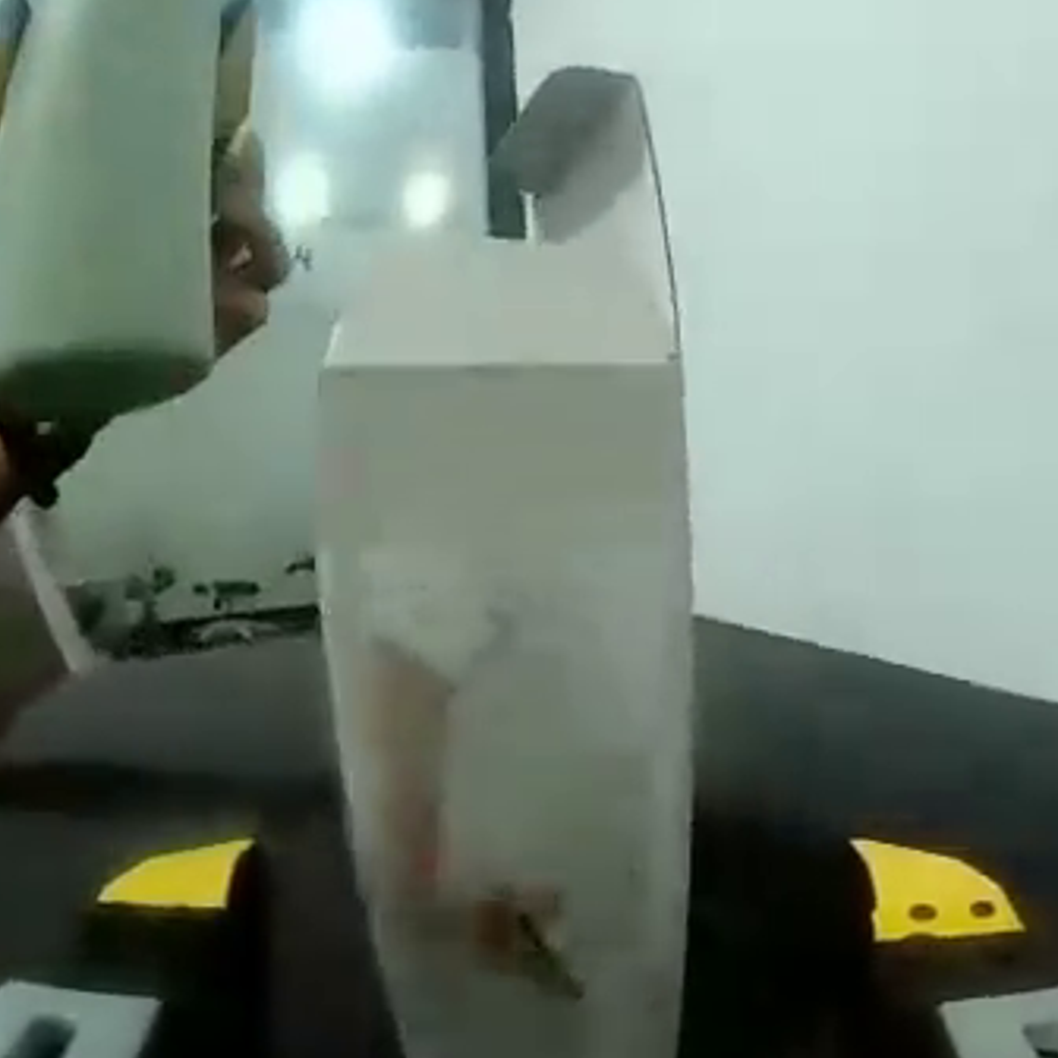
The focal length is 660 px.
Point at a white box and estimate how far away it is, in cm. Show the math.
Pixel: (505, 691)
Opposite edges: (322, 619), (690, 603)
Apparent size = √((690 - 322)² + (619 - 603)²) = 368 px
Real size ≈ 6.5 cm
Depth = focal length · real size / apparent size = 660 · 6.5 / 368 = 11.7 cm
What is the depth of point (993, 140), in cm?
34.5
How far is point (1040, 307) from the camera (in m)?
0.35
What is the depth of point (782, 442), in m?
0.59
